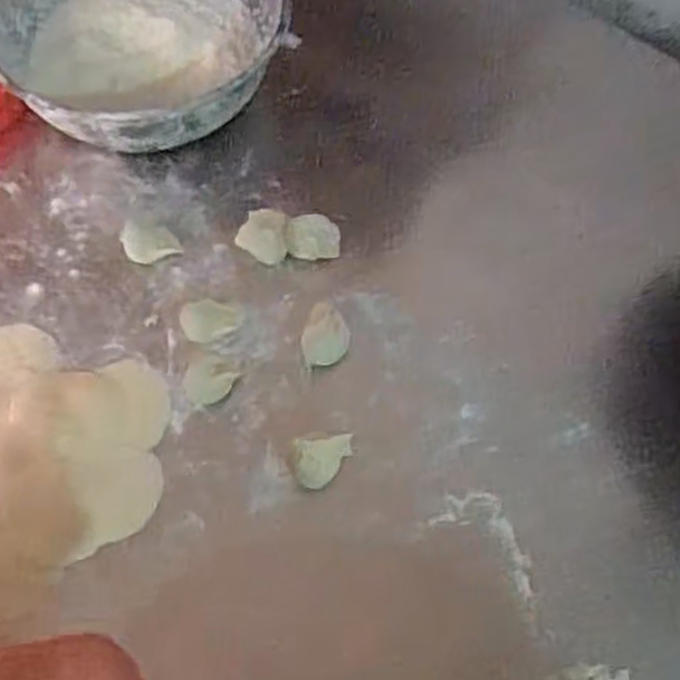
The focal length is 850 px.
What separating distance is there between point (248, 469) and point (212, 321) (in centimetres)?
10.7

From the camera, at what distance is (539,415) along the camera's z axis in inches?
22.25

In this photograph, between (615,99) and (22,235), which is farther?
(615,99)

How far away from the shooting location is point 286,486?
1.787 feet

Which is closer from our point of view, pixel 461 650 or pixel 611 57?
pixel 461 650

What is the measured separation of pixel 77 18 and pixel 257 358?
1.062 ft

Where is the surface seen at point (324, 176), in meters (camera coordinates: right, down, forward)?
(-0.012, -0.124, 0.643)

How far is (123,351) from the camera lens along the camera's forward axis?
0.578 metres

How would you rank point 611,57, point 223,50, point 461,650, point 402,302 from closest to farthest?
point 461,650 → point 402,302 → point 223,50 → point 611,57

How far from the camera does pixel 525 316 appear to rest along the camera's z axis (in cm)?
60.6

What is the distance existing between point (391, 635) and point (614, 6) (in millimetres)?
644

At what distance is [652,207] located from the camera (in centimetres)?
64.1

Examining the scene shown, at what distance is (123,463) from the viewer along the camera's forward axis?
0.532 m

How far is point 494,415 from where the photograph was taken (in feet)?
1.855

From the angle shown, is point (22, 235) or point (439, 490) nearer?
point (439, 490)

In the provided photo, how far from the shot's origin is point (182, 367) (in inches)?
22.40

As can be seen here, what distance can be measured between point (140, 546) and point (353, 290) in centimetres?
22.2

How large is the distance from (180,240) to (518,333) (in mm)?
252

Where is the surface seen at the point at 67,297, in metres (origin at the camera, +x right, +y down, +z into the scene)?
(-0.192, -0.030, 0.592)

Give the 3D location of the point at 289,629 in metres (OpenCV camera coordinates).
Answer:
(-0.030, 0.174, 0.511)

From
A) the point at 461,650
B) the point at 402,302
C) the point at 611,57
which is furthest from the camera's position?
the point at 611,57

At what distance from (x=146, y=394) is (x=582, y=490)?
0.288 metres

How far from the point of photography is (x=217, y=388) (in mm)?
560
